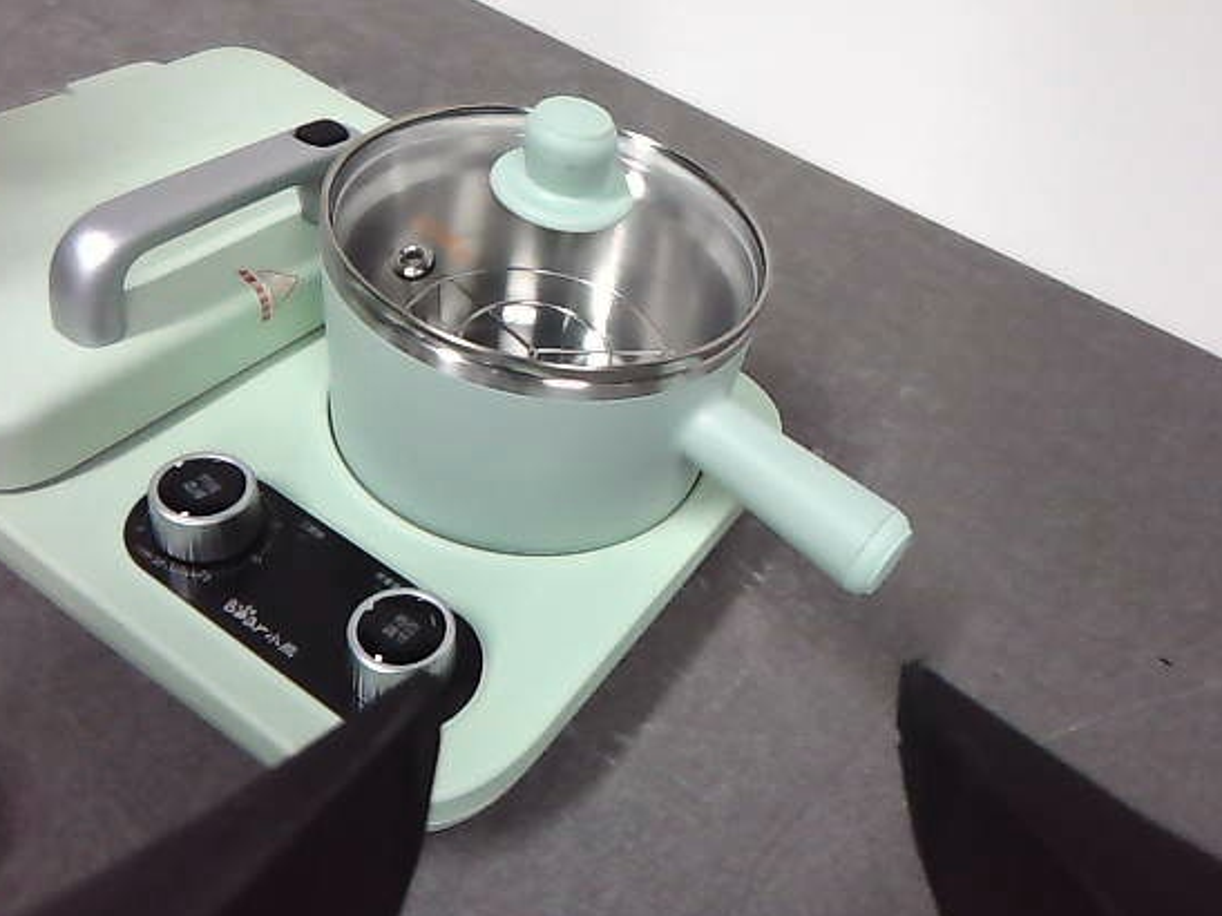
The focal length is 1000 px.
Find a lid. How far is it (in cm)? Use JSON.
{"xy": [539, 251], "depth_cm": 36.7}
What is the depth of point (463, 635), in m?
0.338
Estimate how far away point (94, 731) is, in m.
0.346
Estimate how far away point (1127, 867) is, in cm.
7.7
